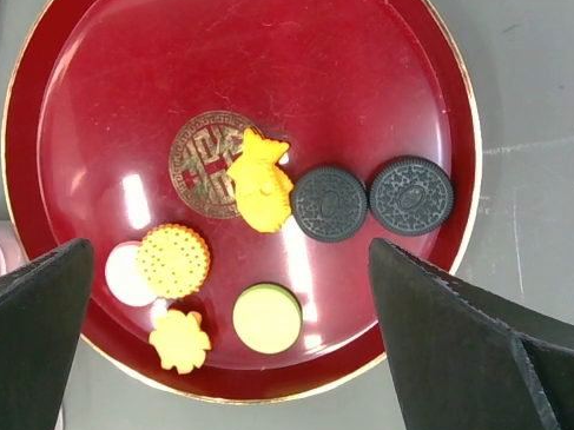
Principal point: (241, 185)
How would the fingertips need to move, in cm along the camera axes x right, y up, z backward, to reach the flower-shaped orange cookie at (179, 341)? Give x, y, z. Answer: (-3.7, -8.4, -15.8)
